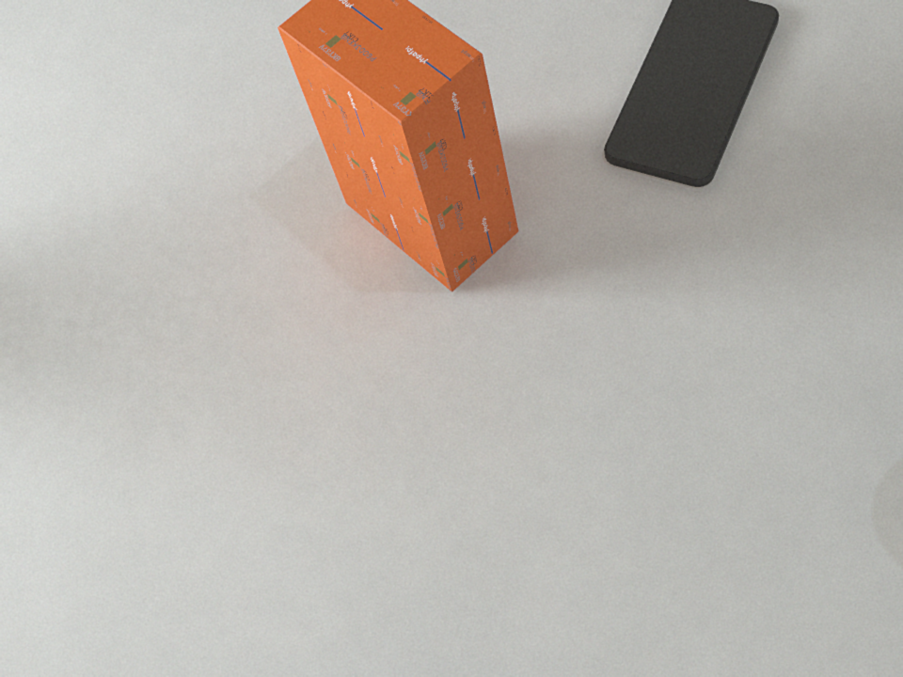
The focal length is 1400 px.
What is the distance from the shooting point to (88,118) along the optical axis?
1.034 metres

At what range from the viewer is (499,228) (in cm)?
90.7

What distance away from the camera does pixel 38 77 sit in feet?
3.481

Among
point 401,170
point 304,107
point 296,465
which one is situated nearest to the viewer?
point 401,170

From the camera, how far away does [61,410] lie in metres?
0.918

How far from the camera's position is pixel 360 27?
2.600 feet

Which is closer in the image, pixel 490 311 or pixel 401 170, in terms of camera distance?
pixel 401 170

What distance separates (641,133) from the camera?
37.08 inches

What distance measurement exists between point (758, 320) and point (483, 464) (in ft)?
0.635

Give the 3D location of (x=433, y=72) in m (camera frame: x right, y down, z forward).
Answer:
(-0.010, -0.146, 0.769)

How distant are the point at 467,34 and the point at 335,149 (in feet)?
0.607

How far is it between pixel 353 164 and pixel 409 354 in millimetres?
126

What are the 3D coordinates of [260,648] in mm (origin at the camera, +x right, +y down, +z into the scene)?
(-112, 181, 819)

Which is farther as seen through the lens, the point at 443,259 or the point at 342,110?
the point at 443,259

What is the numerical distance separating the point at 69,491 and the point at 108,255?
0.577 feet

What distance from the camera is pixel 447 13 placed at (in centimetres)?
102.9

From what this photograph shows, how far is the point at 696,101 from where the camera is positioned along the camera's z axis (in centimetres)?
94.8
